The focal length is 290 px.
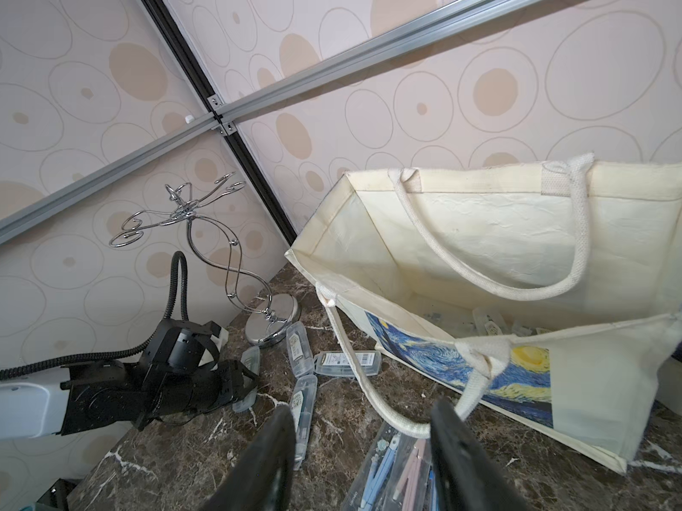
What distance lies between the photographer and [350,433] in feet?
1.486

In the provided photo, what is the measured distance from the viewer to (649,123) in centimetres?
30.3

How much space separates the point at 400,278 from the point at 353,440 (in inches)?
10.15

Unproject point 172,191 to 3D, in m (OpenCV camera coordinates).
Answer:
(-0.378, -0.136, 0.677)

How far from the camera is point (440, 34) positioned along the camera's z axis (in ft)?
1.125

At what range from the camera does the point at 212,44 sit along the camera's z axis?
2.104 ft

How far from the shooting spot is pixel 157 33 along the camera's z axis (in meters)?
0.671

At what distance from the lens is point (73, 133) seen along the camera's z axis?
0.595 m

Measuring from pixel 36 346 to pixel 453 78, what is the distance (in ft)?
2.846

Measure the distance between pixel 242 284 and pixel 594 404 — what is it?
0.829 m

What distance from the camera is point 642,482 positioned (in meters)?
0.282

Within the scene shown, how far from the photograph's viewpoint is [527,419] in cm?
35.1

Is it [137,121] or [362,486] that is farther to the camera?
[137,121]

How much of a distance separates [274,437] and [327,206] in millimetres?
340

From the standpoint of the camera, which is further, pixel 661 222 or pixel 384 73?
pixel 384 73

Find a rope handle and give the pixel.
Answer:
(396, 420)

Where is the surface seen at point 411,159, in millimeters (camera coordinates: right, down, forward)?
(134, -168, 529)

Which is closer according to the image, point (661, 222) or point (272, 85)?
point (661, 222)
